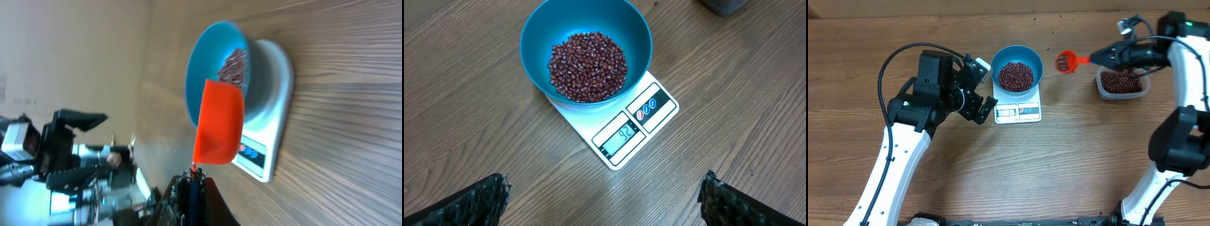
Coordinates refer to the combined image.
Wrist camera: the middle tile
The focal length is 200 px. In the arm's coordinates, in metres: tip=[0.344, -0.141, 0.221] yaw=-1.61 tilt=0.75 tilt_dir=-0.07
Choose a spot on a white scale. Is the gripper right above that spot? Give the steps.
White scale: at (666, 102)
Spot straight below the gripper: (600, 178)
Error right in the picture ≈ 0.104 m
Error up in the picture ≈ 0.117 m
Picture right, in the arm's axes = (cos(yaw), sin(yaw)) = (cos(-1.61), sin(-1.61)) = (-0.039, -0.999)
Picture up, in the arm's axes = (-sin(yaw), cos(yaw)) = (0.999, -0.039)
Move = error right · picture right + error up · picture up = 0.104 · (-0.039, -0.999) + 0.117 · (0.999, -0.039) = (0.113, -0.108) m
Target = tip + move = (0.344, -0.141) + (0.113, -0.108) = (0.457, -0.249) m
Distance to move = √(0.113² + (-0.108)²) = 0.156 m
Lined up (within 0.02 m)? 0.156 ≥ 0.02, so no
